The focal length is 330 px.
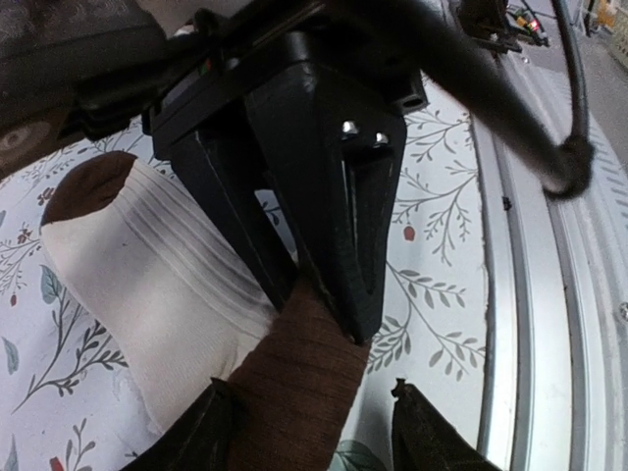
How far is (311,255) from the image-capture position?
3.50 inches

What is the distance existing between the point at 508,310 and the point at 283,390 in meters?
0.100

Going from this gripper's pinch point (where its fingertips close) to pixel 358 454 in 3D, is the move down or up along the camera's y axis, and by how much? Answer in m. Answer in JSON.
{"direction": "down", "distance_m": 0.024}

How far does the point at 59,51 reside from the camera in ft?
0.109

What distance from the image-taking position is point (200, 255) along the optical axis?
14.1 centimetres

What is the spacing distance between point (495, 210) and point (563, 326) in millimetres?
69

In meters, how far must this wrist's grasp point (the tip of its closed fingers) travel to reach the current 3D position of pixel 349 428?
0.022

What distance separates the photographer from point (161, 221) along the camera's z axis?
15.2cm

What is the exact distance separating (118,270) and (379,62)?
0.460ft

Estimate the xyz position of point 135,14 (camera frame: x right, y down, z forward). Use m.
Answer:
(-0.030, -0.037, 0.044)

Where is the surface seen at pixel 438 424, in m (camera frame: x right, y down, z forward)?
(0.030, 0.046, 0.066)

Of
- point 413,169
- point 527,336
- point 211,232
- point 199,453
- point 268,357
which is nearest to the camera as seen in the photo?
point 199,453

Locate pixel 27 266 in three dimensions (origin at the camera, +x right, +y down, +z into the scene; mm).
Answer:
(-169, 21, 150)

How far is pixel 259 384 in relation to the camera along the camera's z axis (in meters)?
0.089

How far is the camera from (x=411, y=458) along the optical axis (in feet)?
0.239

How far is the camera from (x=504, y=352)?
112mm

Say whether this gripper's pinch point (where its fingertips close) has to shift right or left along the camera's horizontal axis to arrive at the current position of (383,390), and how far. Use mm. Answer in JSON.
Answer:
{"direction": "right", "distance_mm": 25}

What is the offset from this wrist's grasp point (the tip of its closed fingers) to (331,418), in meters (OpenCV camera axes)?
(0.005, -0.001, -0.012)

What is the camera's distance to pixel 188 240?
0.474ft

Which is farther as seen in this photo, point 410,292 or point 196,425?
point 410,292

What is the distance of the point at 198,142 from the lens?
92 millimetres

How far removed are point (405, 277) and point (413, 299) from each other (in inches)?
0.43

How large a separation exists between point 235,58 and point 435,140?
0.484ft

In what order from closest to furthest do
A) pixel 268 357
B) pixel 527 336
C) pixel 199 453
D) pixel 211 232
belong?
pixel 199 453 < pixel 268 357 < pixel 527 336 < pixel 211 232

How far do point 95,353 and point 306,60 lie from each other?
141 mm

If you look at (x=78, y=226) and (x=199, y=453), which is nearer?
(x=199, y=453)

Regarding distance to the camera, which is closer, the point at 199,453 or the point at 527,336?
the point at 199,453
